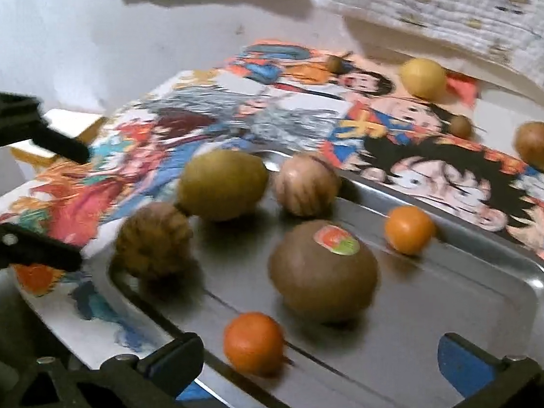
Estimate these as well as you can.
Q: What's the depth to the small orange fruit located at (409,228)? No need to be exact.
A: 24 cm from the camera.
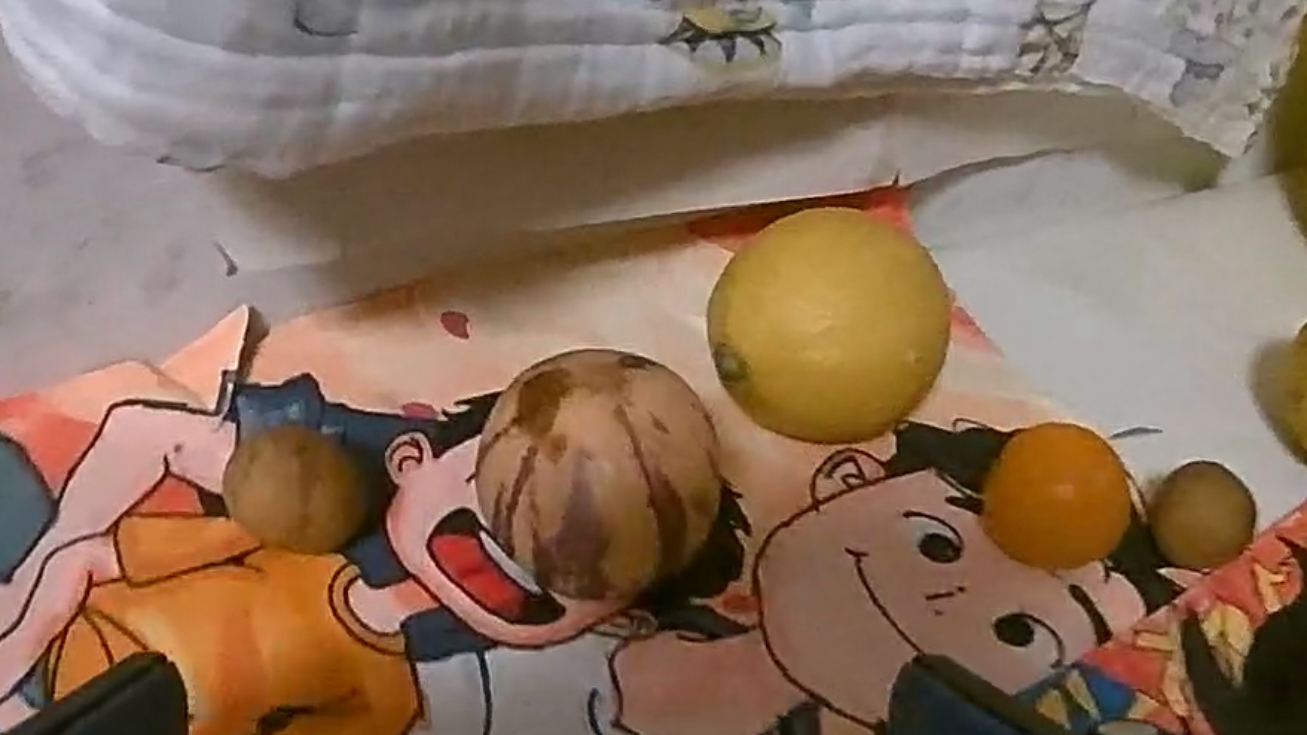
Q: What's the depth to the yellow lemon located at (828,314)? No need to be exact.
A: 24 cm from the camera.
